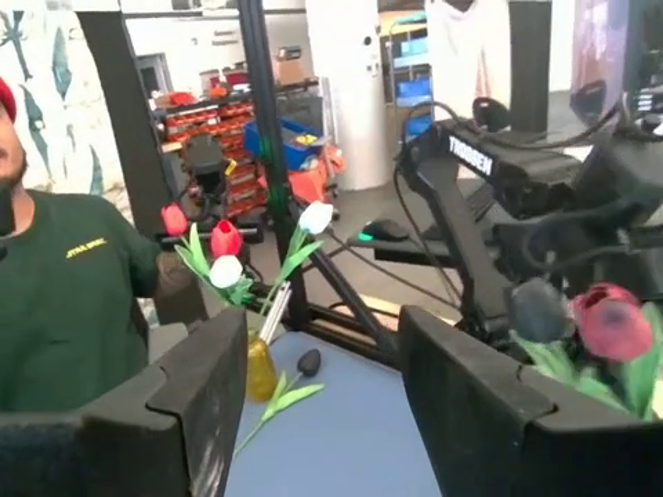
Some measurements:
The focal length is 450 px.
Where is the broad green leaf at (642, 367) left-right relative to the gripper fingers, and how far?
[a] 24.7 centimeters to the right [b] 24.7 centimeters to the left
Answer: [a]
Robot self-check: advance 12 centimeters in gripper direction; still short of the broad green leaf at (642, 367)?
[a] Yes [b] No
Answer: [a]
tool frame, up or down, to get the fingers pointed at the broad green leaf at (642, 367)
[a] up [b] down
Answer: [b]
